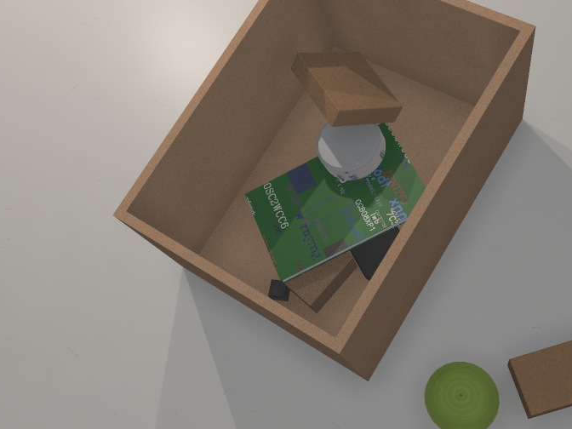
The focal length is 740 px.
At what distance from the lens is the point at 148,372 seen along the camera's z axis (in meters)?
0.984

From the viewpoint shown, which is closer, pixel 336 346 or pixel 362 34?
pixel 336 346

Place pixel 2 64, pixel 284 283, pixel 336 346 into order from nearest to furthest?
1. pixel 336 346
2. pixel 284 283
3. pixel 2 64

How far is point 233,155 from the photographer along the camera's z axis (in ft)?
3.193

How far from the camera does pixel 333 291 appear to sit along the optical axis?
3.110ft

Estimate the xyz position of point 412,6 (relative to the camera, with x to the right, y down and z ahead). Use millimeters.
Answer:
(147, -242, 859)

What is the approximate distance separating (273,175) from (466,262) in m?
0.289

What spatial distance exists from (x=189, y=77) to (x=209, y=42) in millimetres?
64

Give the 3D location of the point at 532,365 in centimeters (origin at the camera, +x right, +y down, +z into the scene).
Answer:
(27.6, 16.9, 83.0)

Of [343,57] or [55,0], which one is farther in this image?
[55,0]

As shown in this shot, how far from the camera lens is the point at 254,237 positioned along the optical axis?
3.312 feet

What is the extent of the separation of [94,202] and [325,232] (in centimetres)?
37.4

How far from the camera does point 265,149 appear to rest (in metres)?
1.047

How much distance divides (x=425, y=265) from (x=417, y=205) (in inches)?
6.11

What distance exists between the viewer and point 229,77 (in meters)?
0.874

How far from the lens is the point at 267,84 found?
3.159 ft

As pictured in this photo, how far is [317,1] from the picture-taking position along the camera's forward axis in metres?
0.974

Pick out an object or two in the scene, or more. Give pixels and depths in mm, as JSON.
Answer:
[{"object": "can", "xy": [351, 150], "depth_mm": 929}, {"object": "box", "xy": [323, 281], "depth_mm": 920}, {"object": "book", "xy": [332, 209], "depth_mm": 942}]
